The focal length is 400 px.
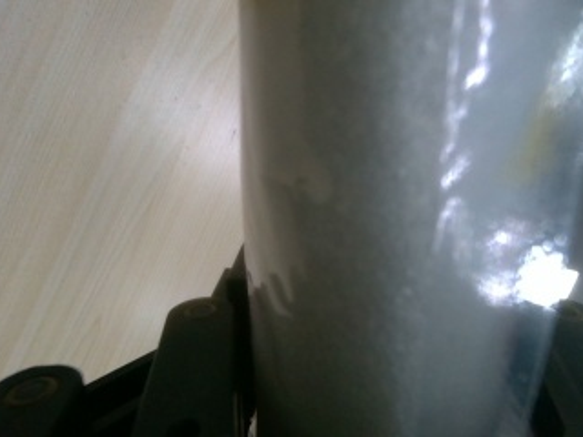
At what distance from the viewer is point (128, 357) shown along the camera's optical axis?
37.6cm

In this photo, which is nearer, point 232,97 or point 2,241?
point 2,241

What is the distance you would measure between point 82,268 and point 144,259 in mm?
63

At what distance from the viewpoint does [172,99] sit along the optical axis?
270 mm

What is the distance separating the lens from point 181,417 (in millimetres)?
53

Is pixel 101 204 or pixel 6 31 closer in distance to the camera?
pixel 6 31

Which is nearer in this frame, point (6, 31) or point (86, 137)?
point (6, 31)

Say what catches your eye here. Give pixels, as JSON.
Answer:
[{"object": "bag", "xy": [410, 208]}]

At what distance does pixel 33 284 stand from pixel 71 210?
4.7 cm

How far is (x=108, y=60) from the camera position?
0.211m

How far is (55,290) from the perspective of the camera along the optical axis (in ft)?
0.826

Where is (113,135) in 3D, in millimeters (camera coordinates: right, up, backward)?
(-103, 48, -238)

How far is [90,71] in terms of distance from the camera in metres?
0.205

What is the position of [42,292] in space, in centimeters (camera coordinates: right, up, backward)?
(-14.5, -4.3, -24.3)

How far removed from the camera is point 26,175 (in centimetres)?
20.0

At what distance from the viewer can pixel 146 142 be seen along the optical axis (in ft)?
0.876

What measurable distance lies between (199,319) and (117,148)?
20.2 cm

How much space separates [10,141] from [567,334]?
21.7 centimetres
